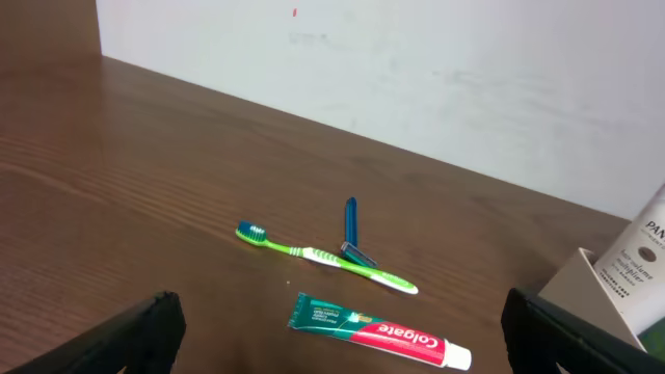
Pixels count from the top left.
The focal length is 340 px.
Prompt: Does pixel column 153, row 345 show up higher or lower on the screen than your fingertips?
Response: lower

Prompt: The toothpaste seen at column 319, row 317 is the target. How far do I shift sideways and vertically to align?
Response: 12 millimetres left, 138 millimetres down

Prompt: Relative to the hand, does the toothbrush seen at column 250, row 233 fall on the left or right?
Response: left

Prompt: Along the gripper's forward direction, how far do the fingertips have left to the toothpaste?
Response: 125 millimetres

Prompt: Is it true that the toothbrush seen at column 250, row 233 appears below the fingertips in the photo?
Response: no

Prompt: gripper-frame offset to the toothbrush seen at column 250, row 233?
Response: 81 millimetres left, 112 millimetres down, 205 millimetres forward

